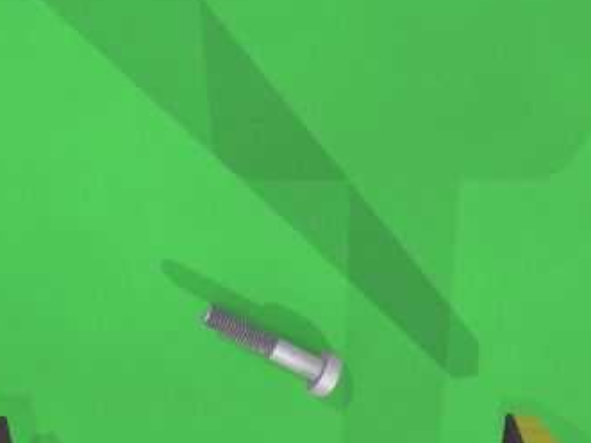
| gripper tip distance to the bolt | 1.5 cm. |
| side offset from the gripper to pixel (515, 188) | 4.3 cm to the right. |
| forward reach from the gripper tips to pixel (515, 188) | 0.7 cm. |
